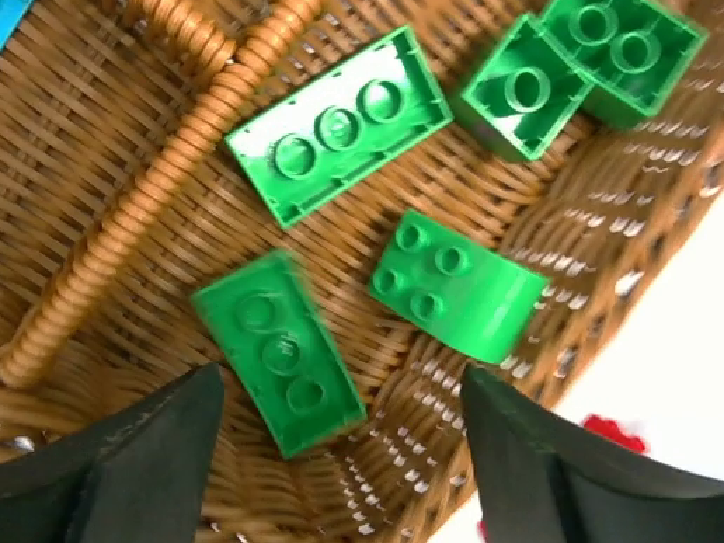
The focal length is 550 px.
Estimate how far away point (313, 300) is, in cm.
19.2
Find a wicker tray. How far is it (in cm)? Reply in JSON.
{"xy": [76, 202], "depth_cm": 16.2}
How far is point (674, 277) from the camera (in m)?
0.256
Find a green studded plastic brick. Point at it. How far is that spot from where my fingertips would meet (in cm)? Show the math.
Where the fingertips would meet: at (339, 376), depth ≈ 14.9 cm
Green studded plastic brick: at (379, 103), depth ≈ 16.9 cm
Forward = object depth − fingertip depth = 16.9 − 14.9 = 2.0 cm
Right of the fingertips ≈ 1.1 cm
Down from the fingertips ≈ -8.1 cm
Straight-line distance = √(forward² + right² + down²) = √(2.0² + 1.1² + (-8.1)²) = 8.4 cm
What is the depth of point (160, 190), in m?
0.117
